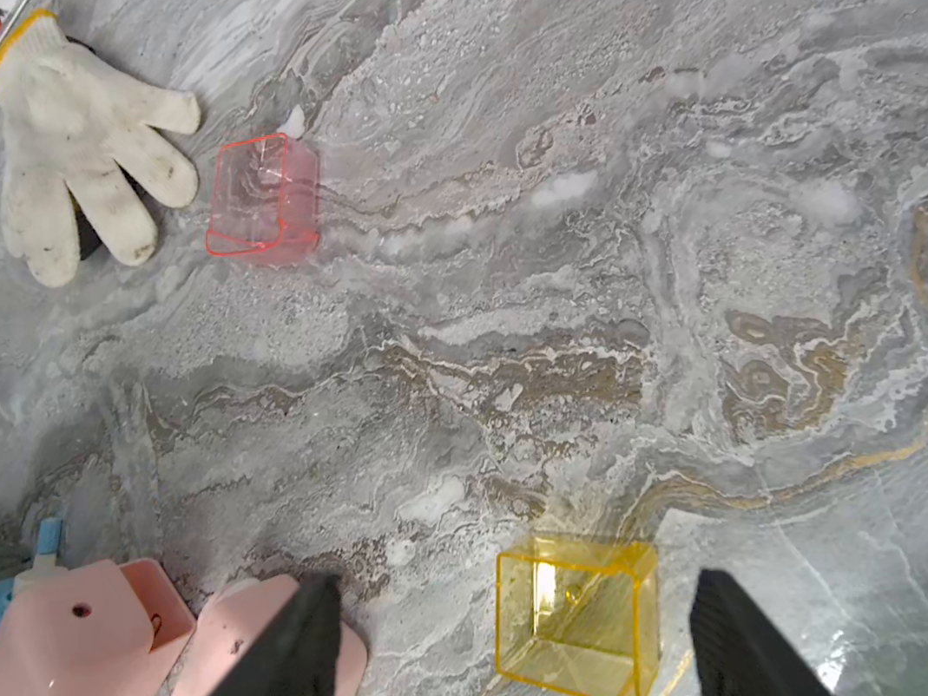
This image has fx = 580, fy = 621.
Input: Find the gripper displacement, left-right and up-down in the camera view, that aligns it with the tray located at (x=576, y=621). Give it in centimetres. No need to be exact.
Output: 2 cm right, then 15 cm down.
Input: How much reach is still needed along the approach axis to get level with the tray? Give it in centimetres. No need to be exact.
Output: Around 10 cm.
